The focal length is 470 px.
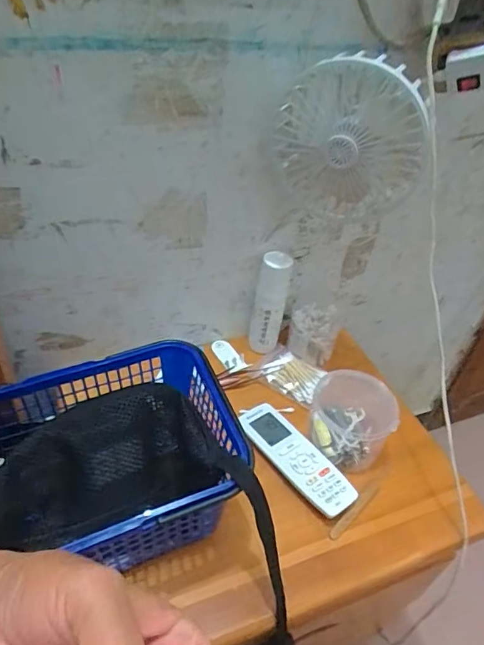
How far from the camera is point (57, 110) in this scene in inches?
16.09

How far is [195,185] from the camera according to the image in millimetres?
519

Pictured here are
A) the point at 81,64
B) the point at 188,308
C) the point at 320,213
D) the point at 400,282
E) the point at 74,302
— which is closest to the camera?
the point at 81,64

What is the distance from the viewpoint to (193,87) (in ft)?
1.451

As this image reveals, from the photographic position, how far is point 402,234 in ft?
2.244

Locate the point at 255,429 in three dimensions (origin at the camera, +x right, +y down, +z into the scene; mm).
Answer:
(16, 129, 577)

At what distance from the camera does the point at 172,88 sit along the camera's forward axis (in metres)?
0.433

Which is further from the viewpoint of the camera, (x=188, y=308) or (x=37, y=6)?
(x=188, y=308)

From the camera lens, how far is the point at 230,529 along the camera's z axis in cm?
49.3

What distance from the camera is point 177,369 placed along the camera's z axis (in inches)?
19.69

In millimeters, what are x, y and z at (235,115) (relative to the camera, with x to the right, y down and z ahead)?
(-7, -211, 479)

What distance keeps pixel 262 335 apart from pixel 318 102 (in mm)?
314

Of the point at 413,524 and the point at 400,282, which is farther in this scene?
the point at 400,282

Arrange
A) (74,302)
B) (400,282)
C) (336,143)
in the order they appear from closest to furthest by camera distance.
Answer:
(336,143), (74,302), (400,282)

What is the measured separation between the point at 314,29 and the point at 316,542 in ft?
1.665

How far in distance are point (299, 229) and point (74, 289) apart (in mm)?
289

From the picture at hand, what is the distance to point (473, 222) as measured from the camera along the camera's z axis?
28.72 inches

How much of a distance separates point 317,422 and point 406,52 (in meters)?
0.420

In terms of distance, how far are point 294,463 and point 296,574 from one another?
0.365ft

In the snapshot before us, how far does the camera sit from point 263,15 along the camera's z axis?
418mm

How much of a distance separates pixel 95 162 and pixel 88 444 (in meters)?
0.271

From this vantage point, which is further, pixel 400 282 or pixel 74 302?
pixel 400 282

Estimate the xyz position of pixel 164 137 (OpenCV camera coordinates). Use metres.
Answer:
(-0.077, -0.185, 0.471)
